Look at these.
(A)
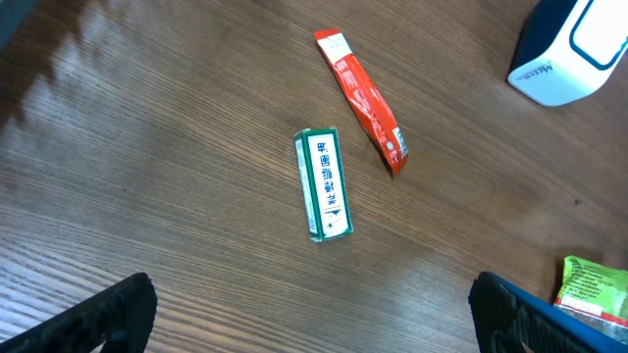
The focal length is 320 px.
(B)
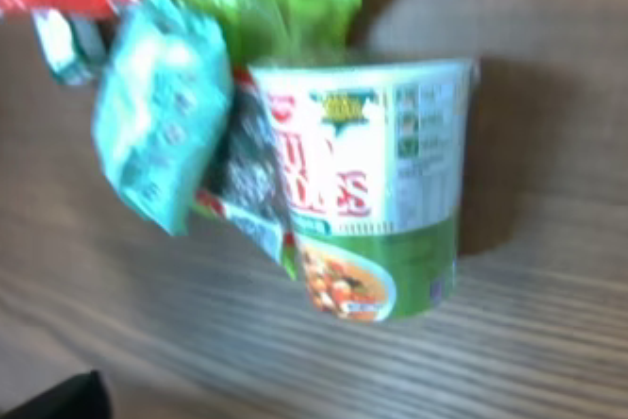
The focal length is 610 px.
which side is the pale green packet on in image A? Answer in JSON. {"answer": "right"}
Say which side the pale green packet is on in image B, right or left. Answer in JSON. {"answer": "left"}
